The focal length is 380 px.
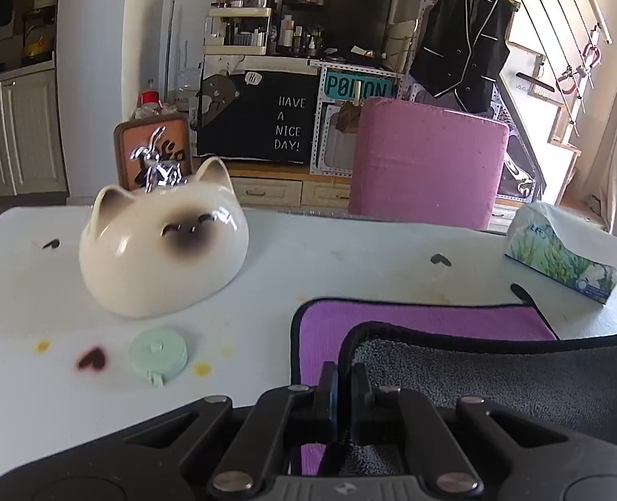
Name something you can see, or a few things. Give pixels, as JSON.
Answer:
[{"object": "towel", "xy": [427, 323]}]

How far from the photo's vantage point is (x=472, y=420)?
0.075 m

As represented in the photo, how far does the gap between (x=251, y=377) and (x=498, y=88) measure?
193.7 cm

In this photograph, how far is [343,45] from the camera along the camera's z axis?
6.251ft

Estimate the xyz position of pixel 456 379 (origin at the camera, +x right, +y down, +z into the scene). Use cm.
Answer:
(7.1, 6.2, 16.6)

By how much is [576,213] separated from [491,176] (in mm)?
1078

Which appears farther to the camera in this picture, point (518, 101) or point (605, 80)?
point (605, 80)

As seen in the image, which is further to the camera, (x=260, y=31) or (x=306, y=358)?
(x=260, y=31)

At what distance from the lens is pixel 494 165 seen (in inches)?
65.76

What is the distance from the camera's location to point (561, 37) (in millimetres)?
1465

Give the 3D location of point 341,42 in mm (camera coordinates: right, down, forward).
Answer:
(160, -1174, 1893)

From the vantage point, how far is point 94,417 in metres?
0.230

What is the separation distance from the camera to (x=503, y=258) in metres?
0.481

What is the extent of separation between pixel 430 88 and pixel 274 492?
1891 millimetres

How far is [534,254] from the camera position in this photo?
44.4 centimetres

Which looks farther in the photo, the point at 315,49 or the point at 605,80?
the point at 605,80

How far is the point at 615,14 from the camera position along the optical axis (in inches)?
63.94

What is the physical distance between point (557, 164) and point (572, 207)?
0.580 meters
